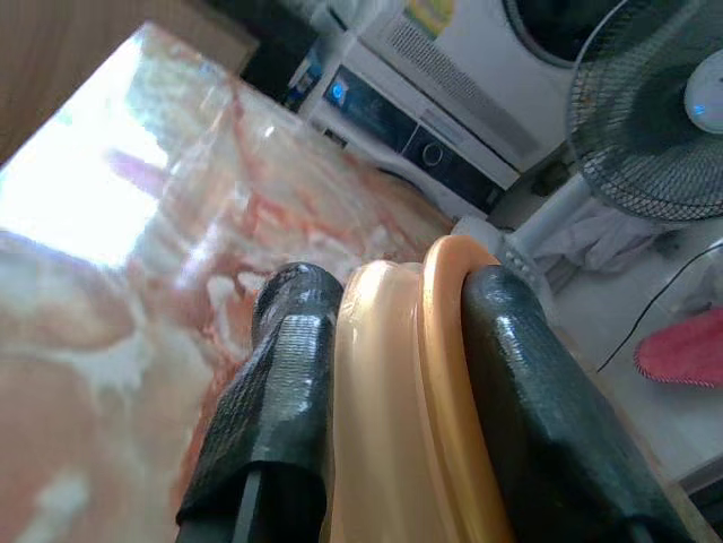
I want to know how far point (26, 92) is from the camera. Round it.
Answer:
around 35 inches
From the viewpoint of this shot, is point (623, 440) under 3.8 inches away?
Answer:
yes
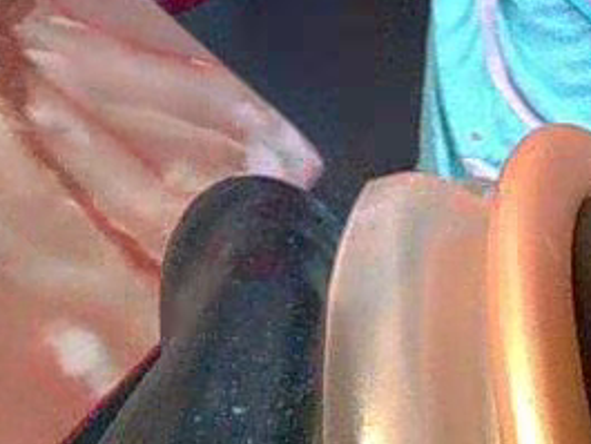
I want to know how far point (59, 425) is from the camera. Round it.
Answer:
around 9 inches
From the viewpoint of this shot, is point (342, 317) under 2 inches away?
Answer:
no
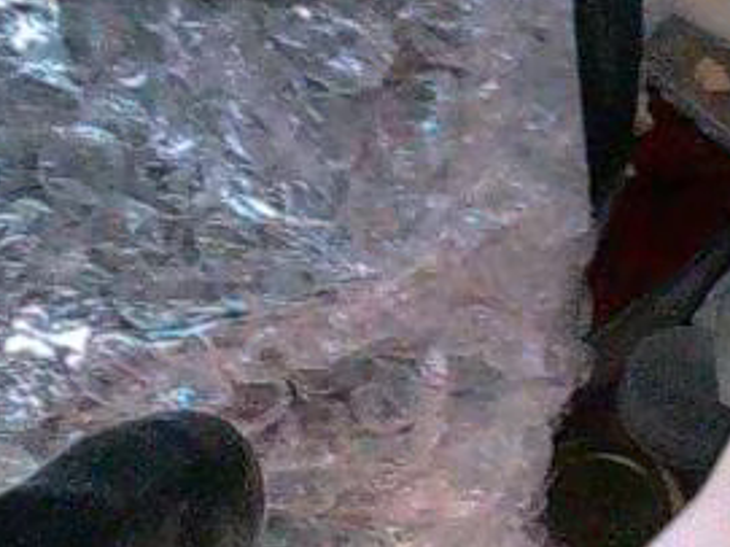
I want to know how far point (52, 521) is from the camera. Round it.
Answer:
around 3 inches
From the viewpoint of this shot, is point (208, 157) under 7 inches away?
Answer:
yes
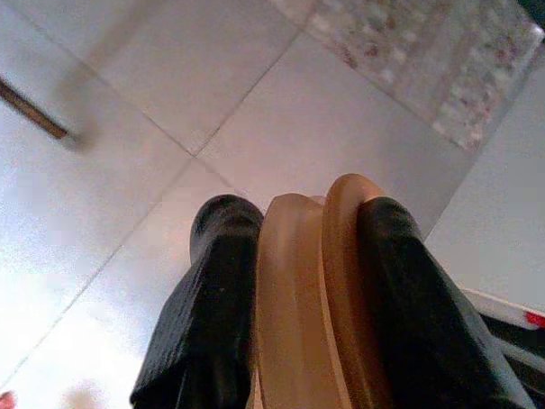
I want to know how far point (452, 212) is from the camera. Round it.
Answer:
around 31 inches
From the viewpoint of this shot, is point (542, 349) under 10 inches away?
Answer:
no
